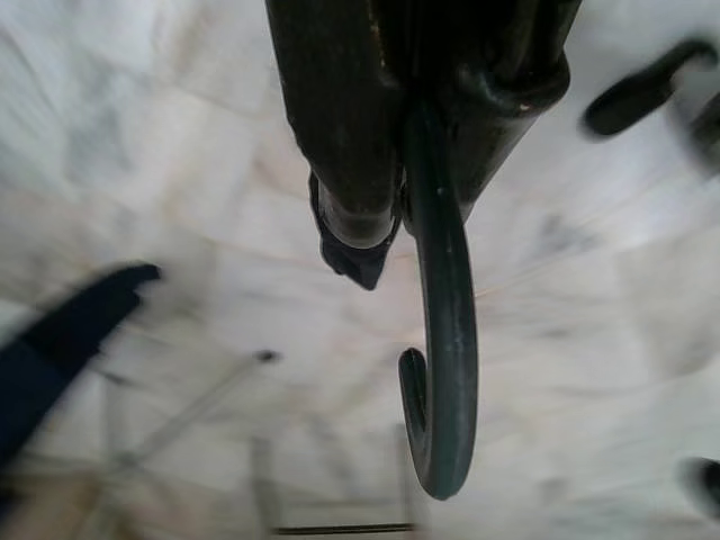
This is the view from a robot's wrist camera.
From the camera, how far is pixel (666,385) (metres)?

0.925

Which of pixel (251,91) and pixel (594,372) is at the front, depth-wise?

pixel (251,91)

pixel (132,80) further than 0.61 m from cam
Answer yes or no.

yes

